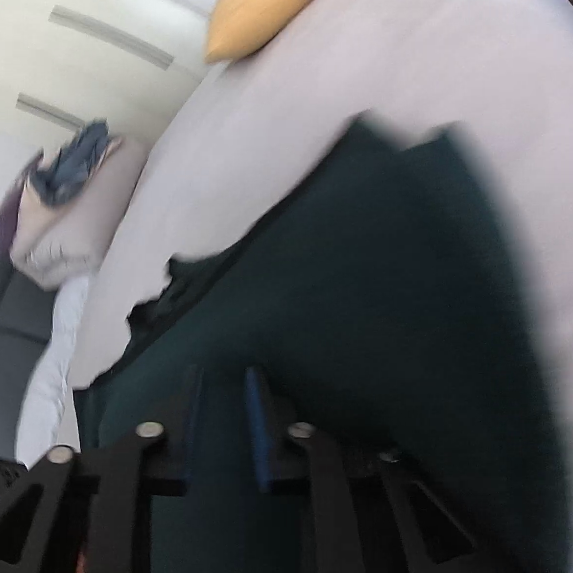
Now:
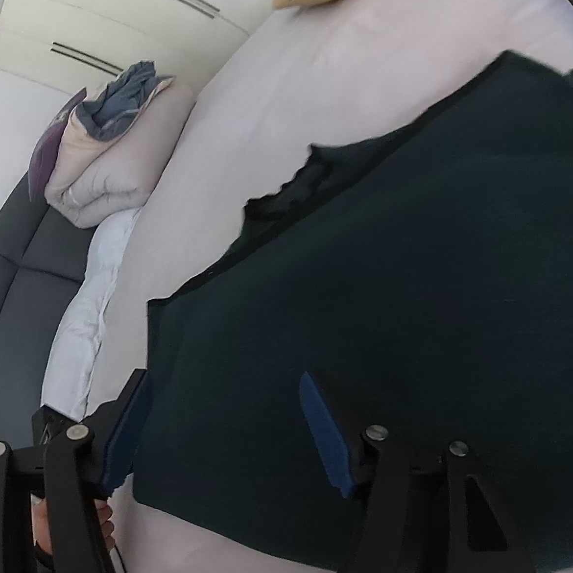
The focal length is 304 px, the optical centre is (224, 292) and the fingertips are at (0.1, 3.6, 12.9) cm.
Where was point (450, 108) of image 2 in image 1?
[282, 215]
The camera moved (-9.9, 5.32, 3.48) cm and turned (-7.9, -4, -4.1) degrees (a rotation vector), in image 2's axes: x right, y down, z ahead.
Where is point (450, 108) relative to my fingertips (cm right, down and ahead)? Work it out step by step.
Same point in image 1: (282, 215)
Lens distortion: too large to triangulate
Depth ~ 13.3 cm
Right of the camera ~ 15.3 cm
Down from the camera ~ -12.5 cm
From the fingertips = (right, down, depth) - fingertips = (15.3, -12.5, 13.3) - (0.1, 3.6, 12.9) = (15.2, -16.1, 0.4) cm
Between the fingers? no
